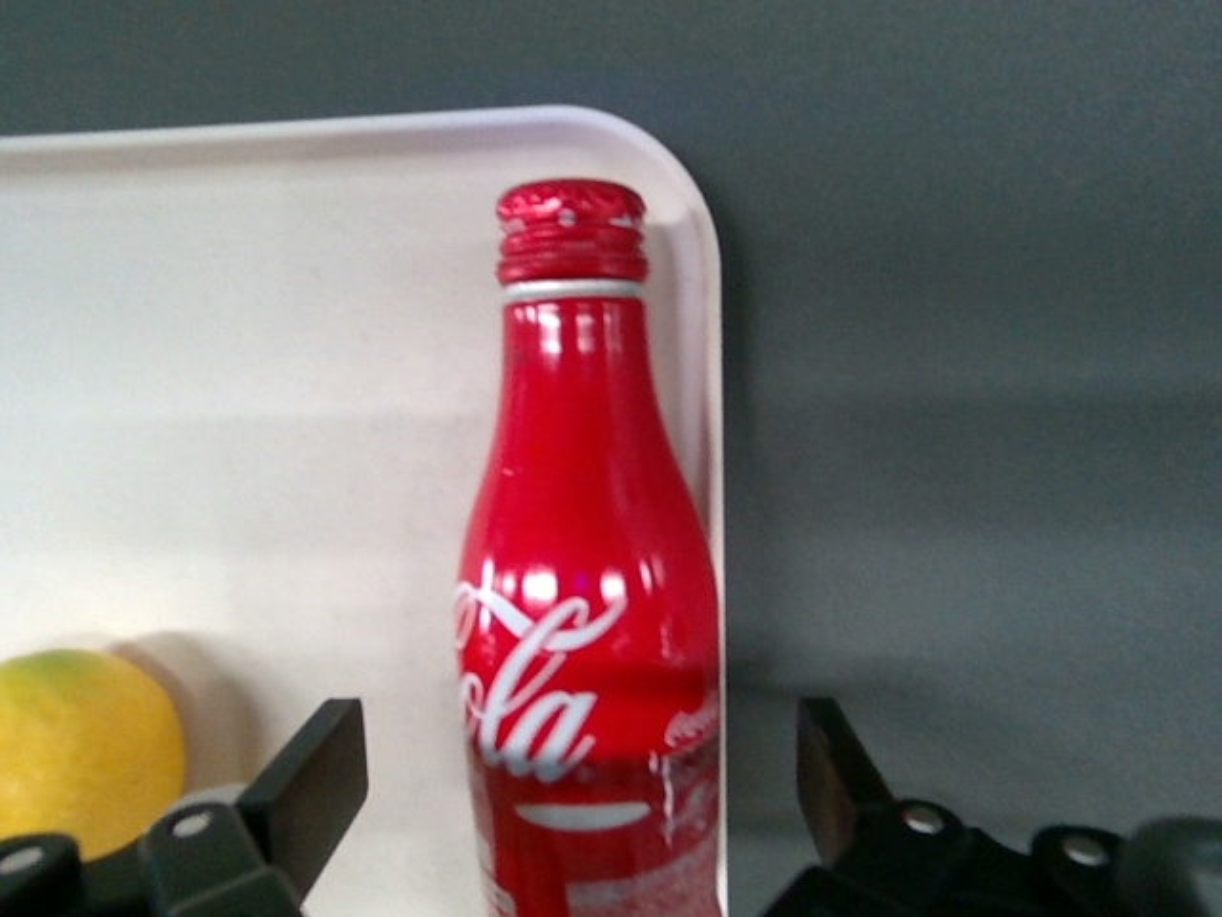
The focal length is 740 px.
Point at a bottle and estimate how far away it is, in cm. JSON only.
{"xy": [583, 575], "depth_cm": 12.8}
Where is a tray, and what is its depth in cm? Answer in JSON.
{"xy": [251, 325], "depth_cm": 17.9}
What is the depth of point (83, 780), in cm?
15.6
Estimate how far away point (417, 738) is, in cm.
18.6
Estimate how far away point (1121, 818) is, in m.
0.175
